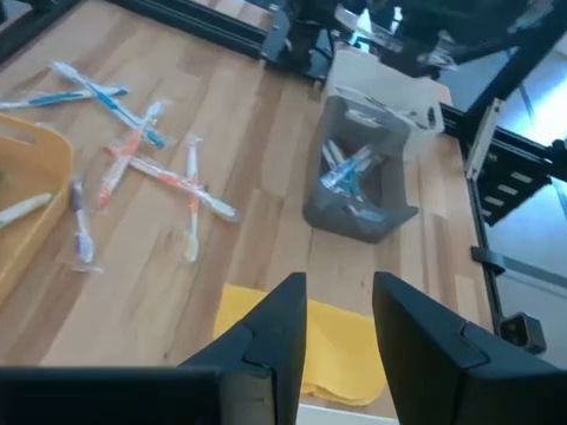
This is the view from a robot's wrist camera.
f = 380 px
what is distance between the spot at (493, 280) and the spot at (565, 109)
Use cm. Round it. Format: JSON
=> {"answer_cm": 343}
Is the spot at (319, 31) further back in the scene than the spot at (448, 106)? Format: JSON
=> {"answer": false}
Which is further into the scene, the spot at (64, 325) or the spot at (493, 280)? Format: JSON
=> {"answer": "spot at (493, 280)"}
Please estimate how far the spot at (188, 158) lies from the spot at (89, 319). Use cm. Round it. Format: JSON
=> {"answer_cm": 23}
